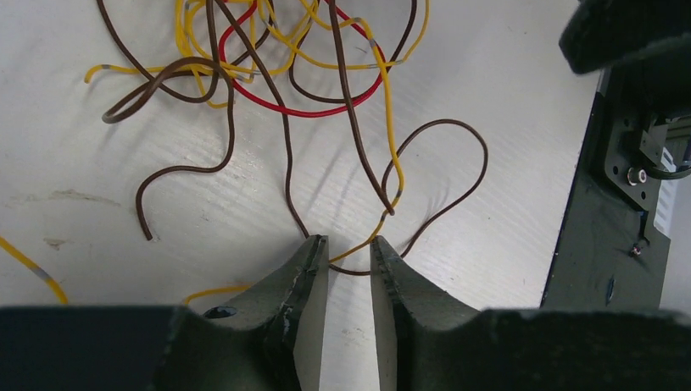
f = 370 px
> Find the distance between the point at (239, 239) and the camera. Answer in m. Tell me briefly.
Close to 0.146 metres.
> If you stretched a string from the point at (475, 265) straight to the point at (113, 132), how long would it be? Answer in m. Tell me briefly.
About 0.179 metres apart.
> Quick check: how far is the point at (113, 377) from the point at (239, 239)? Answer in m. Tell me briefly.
My estimate is 0.119 metres.
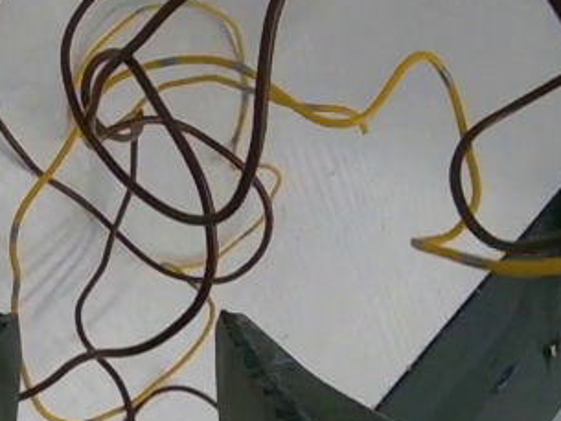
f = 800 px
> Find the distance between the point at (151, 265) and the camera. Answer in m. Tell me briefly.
Close to 0.246 metres.
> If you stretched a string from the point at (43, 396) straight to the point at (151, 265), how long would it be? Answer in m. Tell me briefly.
About 0.052 metres apart.
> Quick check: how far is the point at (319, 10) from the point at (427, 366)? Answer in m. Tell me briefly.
My estimate is 0.179 metres.
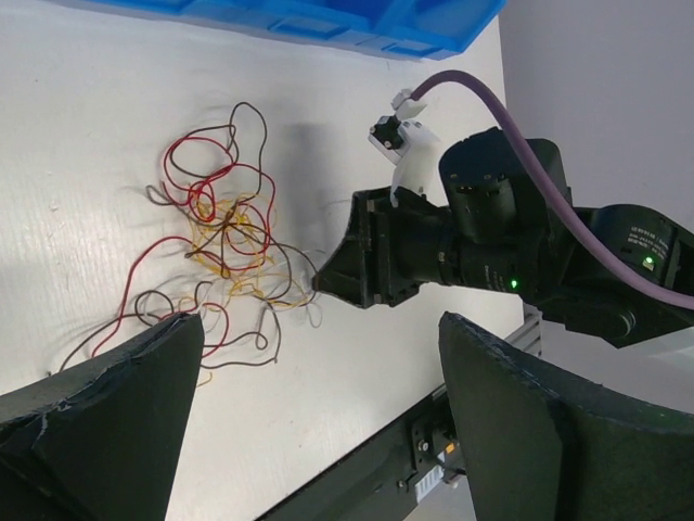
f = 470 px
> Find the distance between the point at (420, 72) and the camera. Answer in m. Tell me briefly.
Close to 0.597 metres.
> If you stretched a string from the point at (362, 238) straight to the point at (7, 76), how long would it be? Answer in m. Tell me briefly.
About 0.270 metres apart.
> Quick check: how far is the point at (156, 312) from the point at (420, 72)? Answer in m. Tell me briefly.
My estimate is 0.438 metres.
